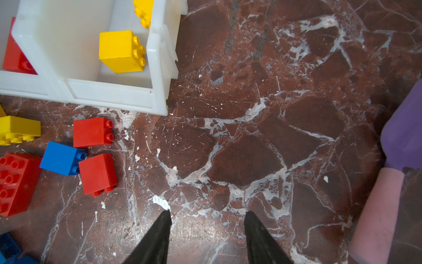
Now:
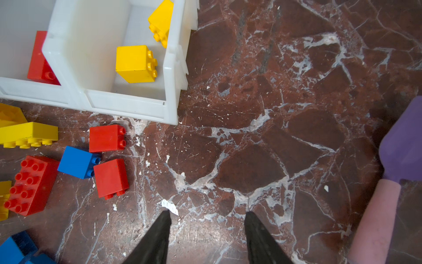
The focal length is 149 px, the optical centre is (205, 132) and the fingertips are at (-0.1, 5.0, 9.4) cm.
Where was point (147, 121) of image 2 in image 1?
[136, 113]
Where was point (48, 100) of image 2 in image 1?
[27, 92]
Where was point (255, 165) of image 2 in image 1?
[250, 157]
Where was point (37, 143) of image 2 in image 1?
[16, 139]
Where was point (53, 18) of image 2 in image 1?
out of view
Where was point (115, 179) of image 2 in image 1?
[102, 175]
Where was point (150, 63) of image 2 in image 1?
[137, 50]
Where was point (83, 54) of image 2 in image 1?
[61, 39]
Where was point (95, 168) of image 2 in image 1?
[80, 164]
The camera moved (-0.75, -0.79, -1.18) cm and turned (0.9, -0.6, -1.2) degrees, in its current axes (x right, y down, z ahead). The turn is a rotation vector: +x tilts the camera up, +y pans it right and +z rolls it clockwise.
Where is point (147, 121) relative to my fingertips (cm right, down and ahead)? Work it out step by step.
Same point in image 1: (136, 113)
Lens distortion: small
Without the rotation = (136, 113) rotated by (-0.9, 0.6, 1.2) degrees = (138, 114)
Shift in x = 138 - 147 = -9 px, too small to triangulate
Estimated depth ≈ 21.3 cm
Right of the camera = (x - centre x) × depth / focal length = (147 - 205) × 21.3 / 149 = -8.3 cm
Down from the camera = (y - centre y) × depth / focal length = (121 - 132) × 21.3 / 149 = -1.6 cm
From the fingertips = (right, down, depth) - fingertips = (-8.3, -1.6, 21.3) - (-0.1, 5.0, 9.4) = (-8.2, -6.6, 11.9) cm
Is that point where the fingertips would close? no
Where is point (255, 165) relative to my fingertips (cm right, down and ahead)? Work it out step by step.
Same point in image 1: (250, 157)
Lens distortion: small
Without the rotation = (250, 157) rotated by (-0.9, 0.6, 1.2) degrees = (251, 160)
Shift in y = 160 - 165 = -5 px, too small to triangulate
Estimated depth ≈ 19.8 cm
Right of the camera ≈ 6.6 cm
Down from the camera ≈ 4.1 cm
From the fingertips = (right, down, depth) - fingertips = (6.6, 4.1, 19.8) - (-0.1, 5.0, 9.4) = (6.7, -0.9, 10.4) cm
Is that point where the fingertips would close? no
